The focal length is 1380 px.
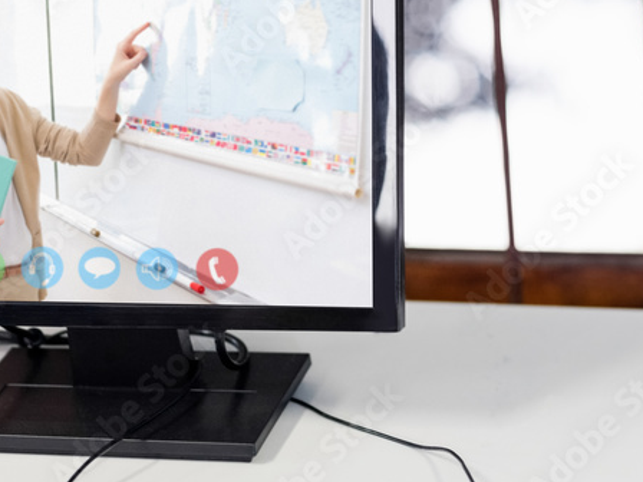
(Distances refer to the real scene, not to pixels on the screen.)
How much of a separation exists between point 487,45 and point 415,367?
0.45m

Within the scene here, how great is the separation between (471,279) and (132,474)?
0.67 m

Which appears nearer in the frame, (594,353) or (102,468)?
(102,468)

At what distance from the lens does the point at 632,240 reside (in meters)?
1.68

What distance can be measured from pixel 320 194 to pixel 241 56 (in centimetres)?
14

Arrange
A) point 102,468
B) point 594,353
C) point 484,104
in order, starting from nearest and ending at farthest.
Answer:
point 102,468, point 594,353, point 484,104

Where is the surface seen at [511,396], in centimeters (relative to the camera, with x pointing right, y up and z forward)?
(18, -14, 130)

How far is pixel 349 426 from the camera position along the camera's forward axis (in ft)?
4.11

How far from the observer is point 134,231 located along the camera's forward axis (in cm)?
123

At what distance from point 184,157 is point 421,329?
1.29 feet

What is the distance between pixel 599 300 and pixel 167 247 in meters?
0.66

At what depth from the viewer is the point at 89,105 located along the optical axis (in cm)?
122

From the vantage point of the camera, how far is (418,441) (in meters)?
1.22

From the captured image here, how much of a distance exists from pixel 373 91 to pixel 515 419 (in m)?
0.32

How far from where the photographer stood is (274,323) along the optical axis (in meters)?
1.21

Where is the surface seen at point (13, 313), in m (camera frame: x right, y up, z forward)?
(-0.28, -0.07, 1.25)

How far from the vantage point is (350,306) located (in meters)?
1.21

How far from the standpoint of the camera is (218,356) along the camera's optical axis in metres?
1.35

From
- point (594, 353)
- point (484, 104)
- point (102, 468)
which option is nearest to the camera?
point (102, 468)

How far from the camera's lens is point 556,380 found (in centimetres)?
133

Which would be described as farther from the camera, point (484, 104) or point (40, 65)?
point (484, 104)

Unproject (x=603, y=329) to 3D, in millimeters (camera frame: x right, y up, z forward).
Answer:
(291, -91, 1457)
